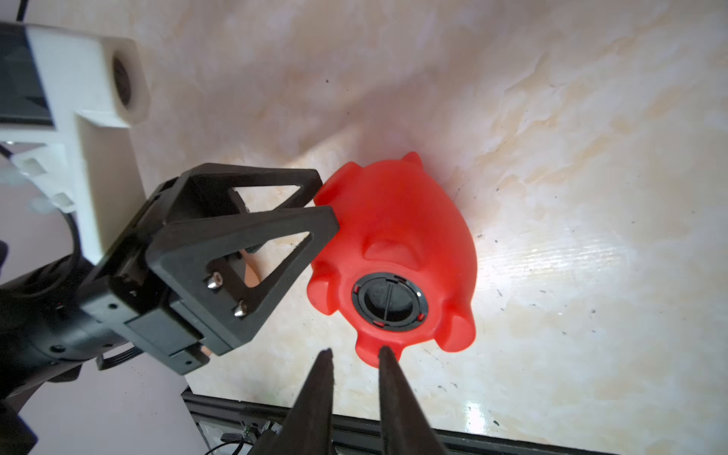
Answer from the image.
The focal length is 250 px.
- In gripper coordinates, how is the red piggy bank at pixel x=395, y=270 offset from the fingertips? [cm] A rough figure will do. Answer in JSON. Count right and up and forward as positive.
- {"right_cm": 2, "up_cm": 1, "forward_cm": 5}
